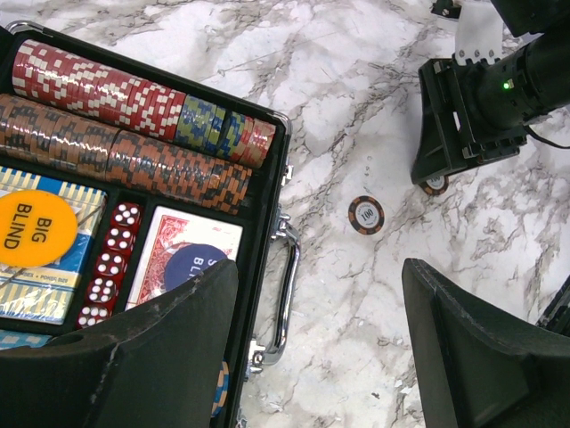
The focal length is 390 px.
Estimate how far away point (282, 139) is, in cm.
33.0
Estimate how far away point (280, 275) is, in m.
0.337
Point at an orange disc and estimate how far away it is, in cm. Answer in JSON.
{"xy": [28, 228], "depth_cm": 23.4}
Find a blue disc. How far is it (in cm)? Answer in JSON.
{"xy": [186, 266], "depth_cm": 27.3}
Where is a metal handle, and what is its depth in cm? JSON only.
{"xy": [289, 275], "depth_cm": 33.2}
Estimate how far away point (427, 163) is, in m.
0.395
